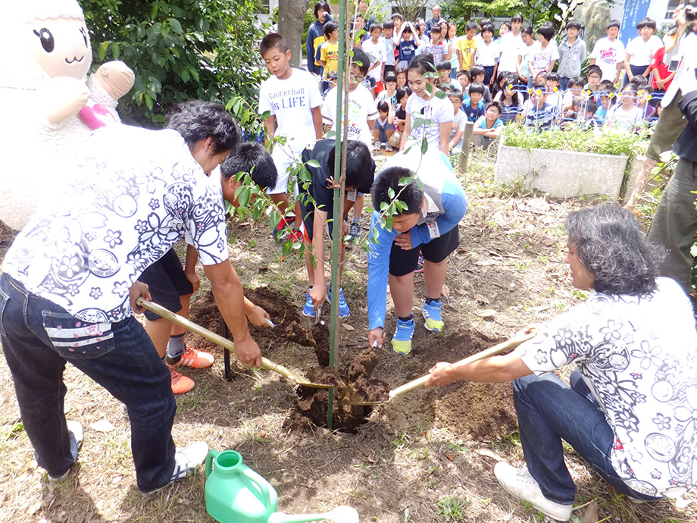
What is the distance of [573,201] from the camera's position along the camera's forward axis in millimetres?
5125

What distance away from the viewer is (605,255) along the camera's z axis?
1636 mm

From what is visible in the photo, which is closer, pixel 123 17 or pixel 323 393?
pixel 323 393

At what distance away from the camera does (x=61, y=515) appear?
2.05 m

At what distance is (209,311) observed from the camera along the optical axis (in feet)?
10.9

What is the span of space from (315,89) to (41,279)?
316 cm

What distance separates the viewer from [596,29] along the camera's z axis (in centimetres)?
1390

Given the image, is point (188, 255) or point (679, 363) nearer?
point (679, 363)

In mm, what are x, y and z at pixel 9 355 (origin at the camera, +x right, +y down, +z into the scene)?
(-1234, 343, 1738)

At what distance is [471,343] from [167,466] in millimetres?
1897

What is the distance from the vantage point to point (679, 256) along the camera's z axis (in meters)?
3.32

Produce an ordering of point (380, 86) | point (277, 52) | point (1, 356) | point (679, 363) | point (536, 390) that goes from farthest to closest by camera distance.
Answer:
point (380, 86) > point (277, 52) > point (1, 356) > point (536, 390) > point (679, 363)

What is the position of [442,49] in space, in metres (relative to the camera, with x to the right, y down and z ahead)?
(1.80, -4.08, 9.22)

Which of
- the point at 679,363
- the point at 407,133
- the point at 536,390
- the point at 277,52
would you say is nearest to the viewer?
the point at 679,363

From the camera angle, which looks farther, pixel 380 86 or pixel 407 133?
pixel 380 86

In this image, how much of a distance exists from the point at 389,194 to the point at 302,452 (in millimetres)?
1341

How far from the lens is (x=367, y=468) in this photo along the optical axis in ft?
7.56

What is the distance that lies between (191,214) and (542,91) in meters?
6.65

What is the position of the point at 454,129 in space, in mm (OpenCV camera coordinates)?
(1398, -1727, 6290)

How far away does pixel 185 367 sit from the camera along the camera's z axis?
115 inches

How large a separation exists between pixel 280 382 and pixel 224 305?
116 cm

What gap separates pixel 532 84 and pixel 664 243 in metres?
5.39

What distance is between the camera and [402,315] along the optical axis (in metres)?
3.18
